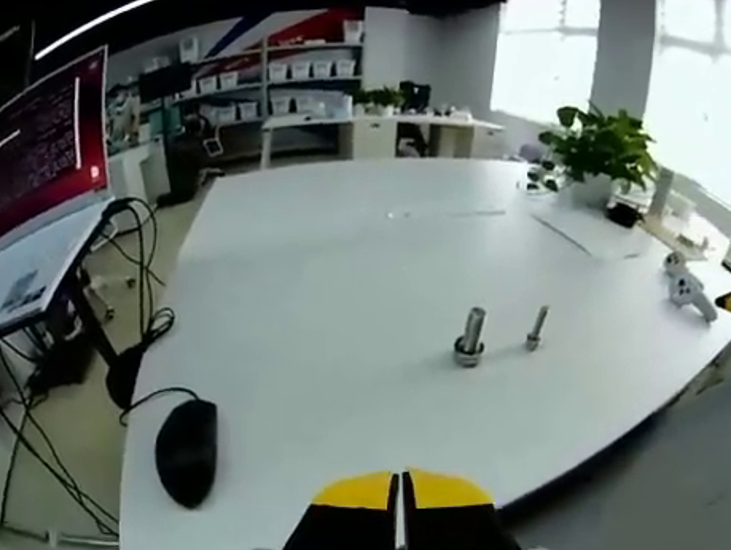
How far off is the spot at [435, 96] from whoever took this picture? Measure in feet. Number only. 16.0
What is the distance between the camera and the spot at [349, 308]? Measure in feet. Number only. 1.5
What's the camera's distance to the spot at [349, 99]? Measure in feet. Number only. 10.0
How far is the spot at [621, 101] from where the picture was taken? Measure in feet. Number only. 6.5
Give the 3D distance separating the spot at [621, 101] and the spot at [435, 96]. Measure in feet. Number only. 11.0
